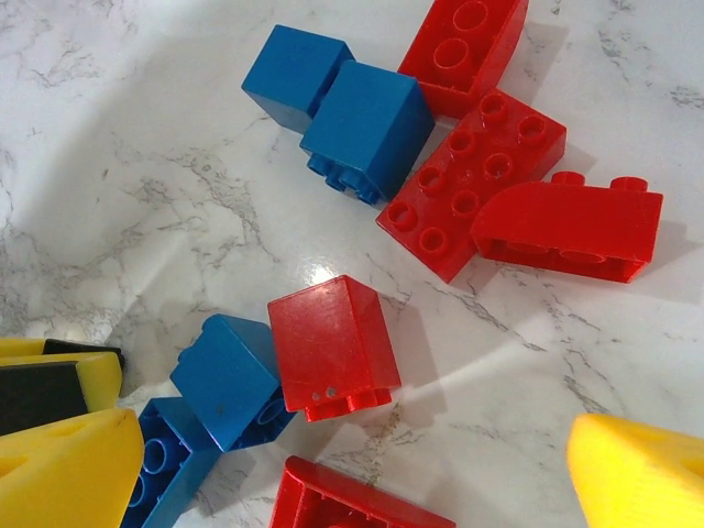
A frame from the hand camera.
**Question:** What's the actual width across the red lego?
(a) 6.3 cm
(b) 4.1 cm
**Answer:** b

